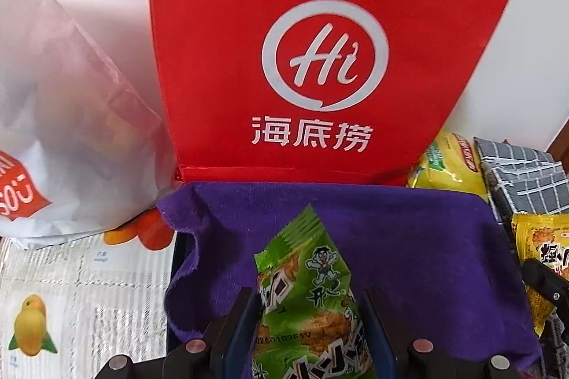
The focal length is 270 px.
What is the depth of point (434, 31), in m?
0.13
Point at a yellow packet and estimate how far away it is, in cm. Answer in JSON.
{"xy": [531, 232], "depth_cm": 14.7}
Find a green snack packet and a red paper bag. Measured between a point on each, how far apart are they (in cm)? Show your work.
Green snack packet: at (311, 362), depth ≈ 9.3 cm
Red paper bag: at (318, 49), depth ≈ 14.5 cm
Gap in the image plane ≈ 16.2 cm
Depth gap = 14.5 − 9.3 = 5.2 cm
Distance = √(gap in the image plane² + depth gap²) = √(16.2² + 5.2²) = 17.0 cm
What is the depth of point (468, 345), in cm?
20.8
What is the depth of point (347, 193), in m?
0.25
